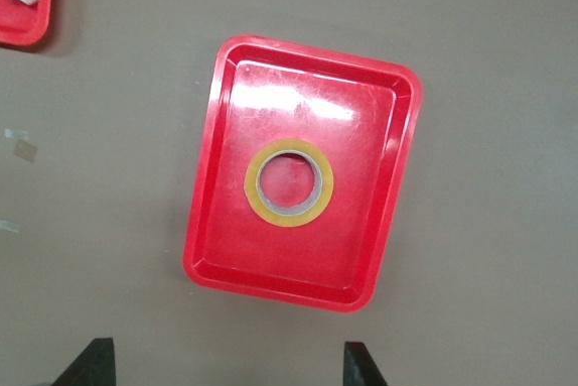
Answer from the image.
Let's figure out how wide the tray is.
[a] 20.2 inches
[b] 10.4 inches

[b]

